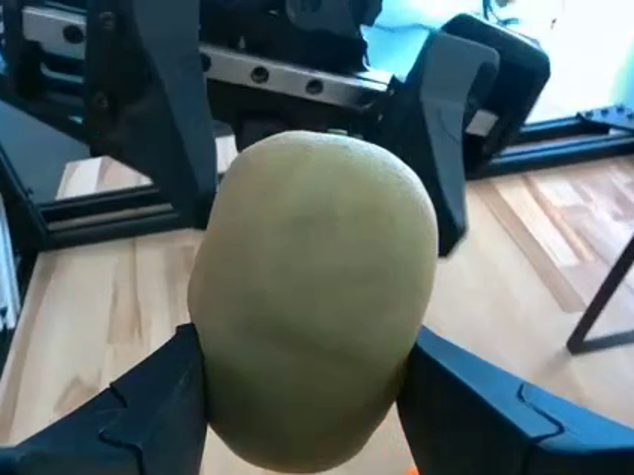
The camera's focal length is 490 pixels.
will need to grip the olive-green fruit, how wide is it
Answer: About 0.044 m.
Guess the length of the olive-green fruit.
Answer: About 0.066 m.
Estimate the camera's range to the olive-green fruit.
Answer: About 0.085 m.
